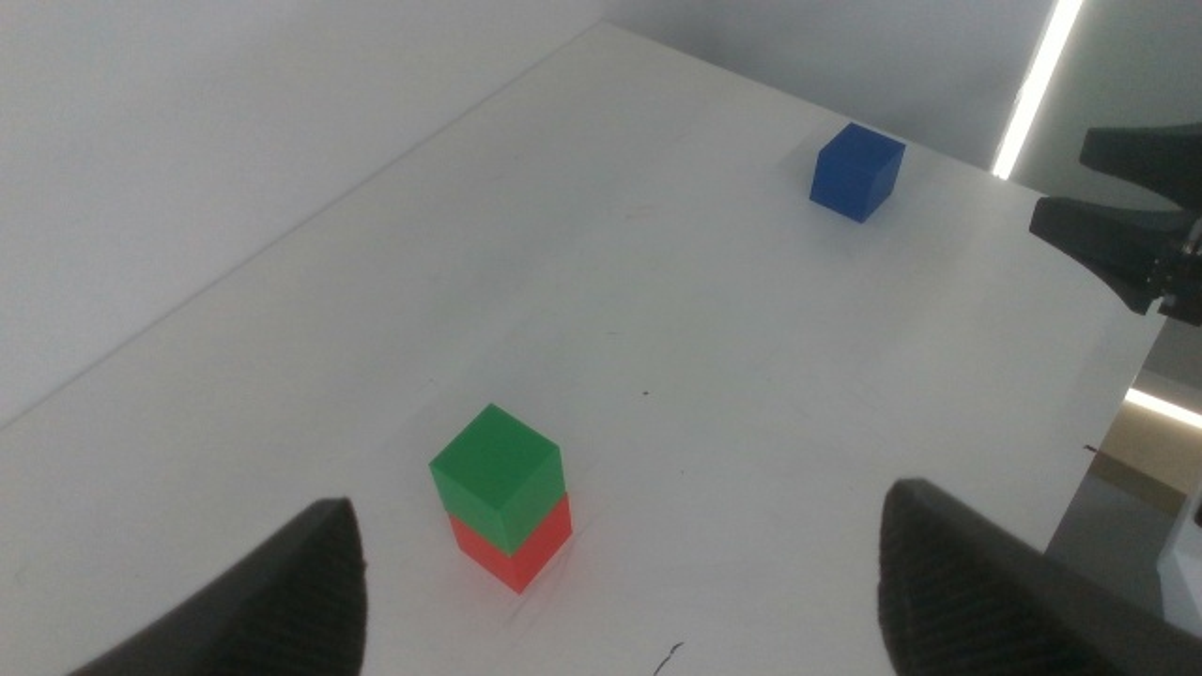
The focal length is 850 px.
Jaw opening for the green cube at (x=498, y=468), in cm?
7
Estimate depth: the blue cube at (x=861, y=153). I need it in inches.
27
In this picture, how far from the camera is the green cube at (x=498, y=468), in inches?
17
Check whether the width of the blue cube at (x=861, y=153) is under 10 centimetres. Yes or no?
Yes.
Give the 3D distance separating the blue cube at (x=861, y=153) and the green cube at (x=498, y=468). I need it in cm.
43
